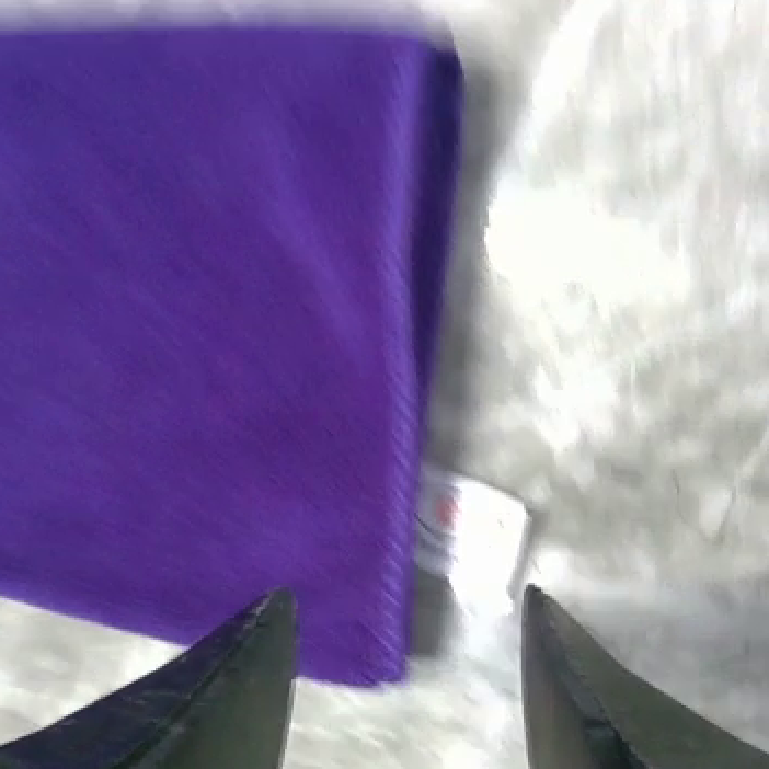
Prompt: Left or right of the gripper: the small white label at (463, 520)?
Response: Right

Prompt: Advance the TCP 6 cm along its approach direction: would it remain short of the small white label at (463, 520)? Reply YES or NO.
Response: NO

